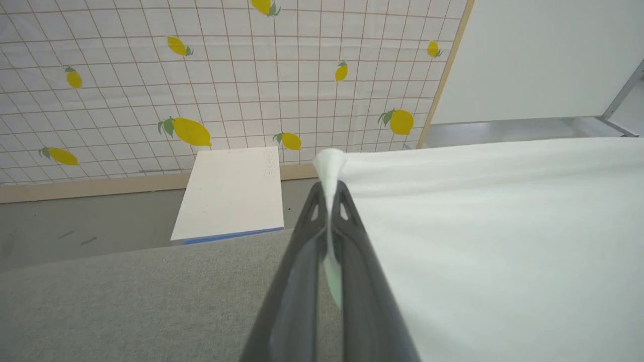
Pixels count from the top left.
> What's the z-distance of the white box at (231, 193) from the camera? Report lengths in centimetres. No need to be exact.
Around 59 centimetres.
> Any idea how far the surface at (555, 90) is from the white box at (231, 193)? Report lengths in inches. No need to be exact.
Around 52 inches.
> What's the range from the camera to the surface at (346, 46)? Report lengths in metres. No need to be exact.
0.58 metres, roughly.
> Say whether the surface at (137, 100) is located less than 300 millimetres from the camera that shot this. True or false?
false
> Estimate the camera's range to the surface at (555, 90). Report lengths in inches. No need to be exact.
About 39 inches.
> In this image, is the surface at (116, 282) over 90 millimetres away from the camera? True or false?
true
